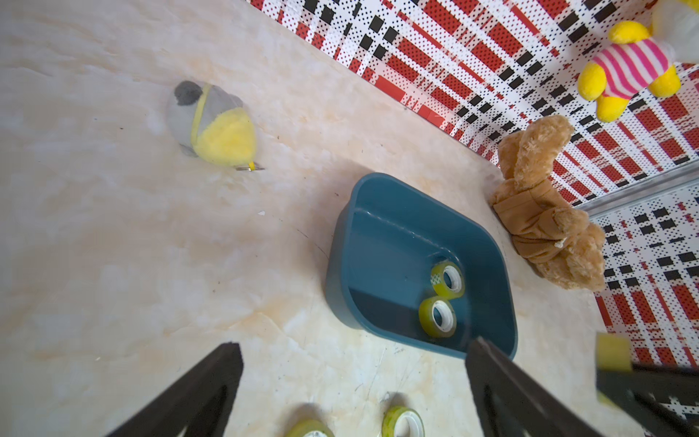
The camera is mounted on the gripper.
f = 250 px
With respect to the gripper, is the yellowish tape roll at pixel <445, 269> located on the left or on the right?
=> right
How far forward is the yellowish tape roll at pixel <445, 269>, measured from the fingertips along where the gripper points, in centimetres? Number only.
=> 21.8
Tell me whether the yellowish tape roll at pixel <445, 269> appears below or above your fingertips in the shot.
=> above
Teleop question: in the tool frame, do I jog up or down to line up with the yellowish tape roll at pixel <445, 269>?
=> down
